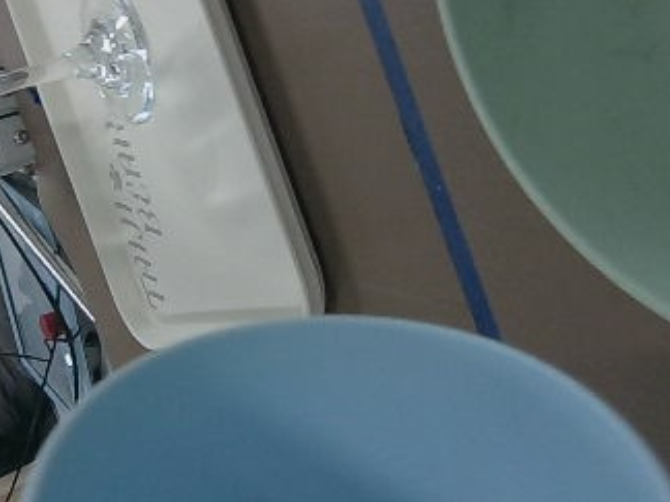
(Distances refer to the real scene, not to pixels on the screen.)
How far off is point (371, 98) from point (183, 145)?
0.490 ft

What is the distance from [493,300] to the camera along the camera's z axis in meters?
0.296

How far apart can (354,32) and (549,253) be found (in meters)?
0.093

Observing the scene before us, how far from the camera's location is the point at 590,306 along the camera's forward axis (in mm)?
265

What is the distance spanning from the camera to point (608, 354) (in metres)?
0.266

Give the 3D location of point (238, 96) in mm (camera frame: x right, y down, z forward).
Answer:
(-36, -58, 353)

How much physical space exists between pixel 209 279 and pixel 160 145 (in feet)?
0.225

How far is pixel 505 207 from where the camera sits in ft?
0.908

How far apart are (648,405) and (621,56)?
11.0 cm

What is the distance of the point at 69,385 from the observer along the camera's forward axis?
3.493 feet

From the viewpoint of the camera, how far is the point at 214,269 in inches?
17.83

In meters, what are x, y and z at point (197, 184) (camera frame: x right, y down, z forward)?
(-0.063, -0.030, 0.435)

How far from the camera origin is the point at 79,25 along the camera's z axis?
478 millimetres

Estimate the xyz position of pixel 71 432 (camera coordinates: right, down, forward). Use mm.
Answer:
(-52, 36, 189)

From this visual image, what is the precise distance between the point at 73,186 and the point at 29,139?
91 mm

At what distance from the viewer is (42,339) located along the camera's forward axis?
3.586 feet

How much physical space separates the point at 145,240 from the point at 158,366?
1.042 feet

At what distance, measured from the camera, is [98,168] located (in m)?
0.535
